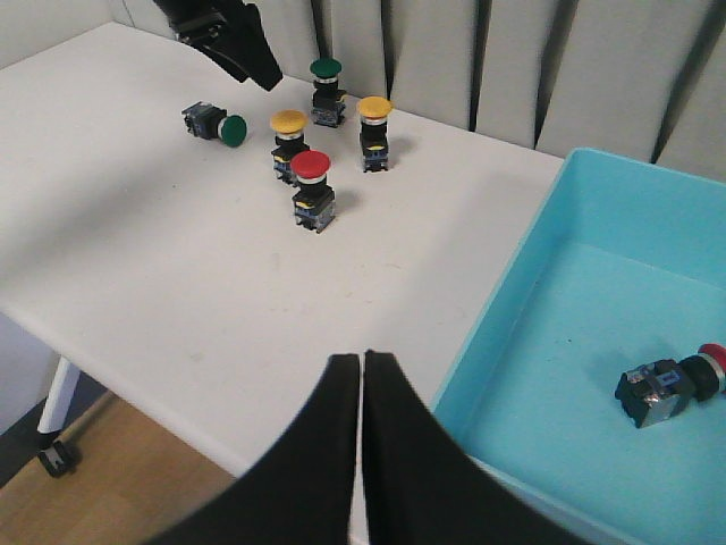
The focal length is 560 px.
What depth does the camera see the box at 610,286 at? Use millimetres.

513 millimetres.

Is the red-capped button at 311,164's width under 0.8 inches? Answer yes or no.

No.

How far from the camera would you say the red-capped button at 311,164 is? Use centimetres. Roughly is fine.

54 centimetres.

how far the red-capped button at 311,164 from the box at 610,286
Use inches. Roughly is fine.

12 inches.

